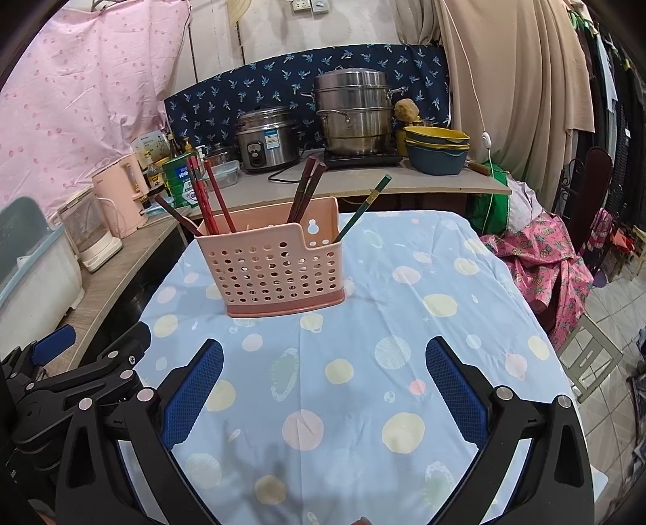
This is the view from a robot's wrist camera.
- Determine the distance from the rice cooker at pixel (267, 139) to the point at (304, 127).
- 0.332m
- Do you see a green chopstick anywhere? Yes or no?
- Yes
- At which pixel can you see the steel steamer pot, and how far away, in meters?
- (355, 113), 0.704m
